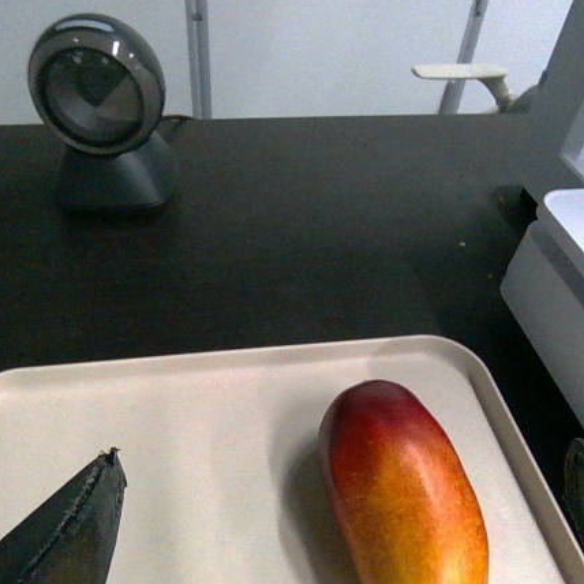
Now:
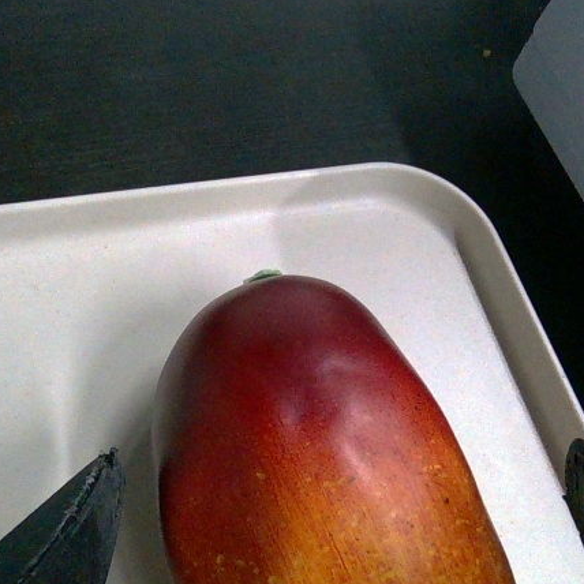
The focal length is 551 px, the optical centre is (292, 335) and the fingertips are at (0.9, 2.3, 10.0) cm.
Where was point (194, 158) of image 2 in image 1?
[326, 331]
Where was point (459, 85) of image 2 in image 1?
[470, 296]
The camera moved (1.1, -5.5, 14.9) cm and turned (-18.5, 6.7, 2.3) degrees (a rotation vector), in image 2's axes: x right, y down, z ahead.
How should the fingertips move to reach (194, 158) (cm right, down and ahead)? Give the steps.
In image 1: (326, 331)
Lens distortion: small
Corrected for the turn = (326, 331) rotated by (18.5, -6.7, -2.3) degrees = (257, 146)
Shift in x = 257 - 194 = 63 px
Pixels from centre = 257 - 292 = -35 px
Depth = (focal length · move right - pixels from centre · move ahead) / shift = (551 · 1.1 - (-35) · 14.9) / 63 = (606.1 - (-521.5)) / 63 = 1127.6 / 63 = 17.9 cm
Right of the camera = (x - centre x) · depth / focal length = (194 - 292) · 17.9 / 551 = -3.2 cm
Down from the camera = (y - centre y) · depth / focal length = (158 - 335) · 17.9 / 551 = -5.8 cm
Offset = (right, down, depth) - fingertips = (-3.2, -5.8, 17.9) - (0.9, 2.3, 10.0) = (-4.1, -8.1, 7.9) cm
Between the fingers? no
